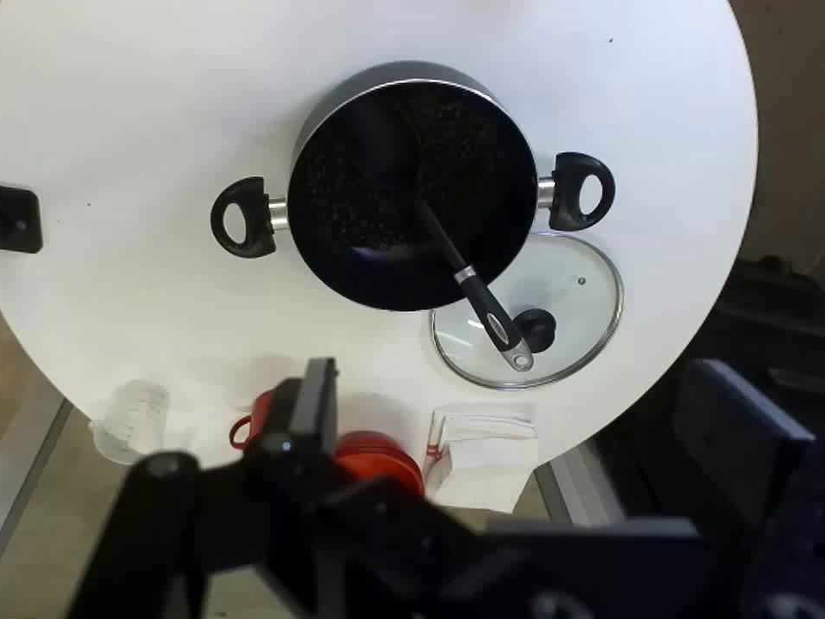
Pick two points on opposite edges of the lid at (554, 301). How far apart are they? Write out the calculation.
Real size ~ 24.2 cm
Opposite edges: (460, 375), (608, 260)
Apparent size = sqrt((608 - 460)**2 + (375 - 260)**2) = 187 px
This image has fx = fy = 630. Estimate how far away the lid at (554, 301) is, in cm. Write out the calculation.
Distance from the camera = focal length * real size / apparent size = 630 * 24.2 / 187 = 81.5 cm
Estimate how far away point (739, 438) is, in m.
0.135
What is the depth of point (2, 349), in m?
1.787
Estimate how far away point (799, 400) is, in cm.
114.6
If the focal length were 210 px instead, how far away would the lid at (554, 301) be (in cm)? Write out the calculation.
Distance from the camera = focal length * real size / apparent size = 210 * 24.2 / 187 = 27.2 cm
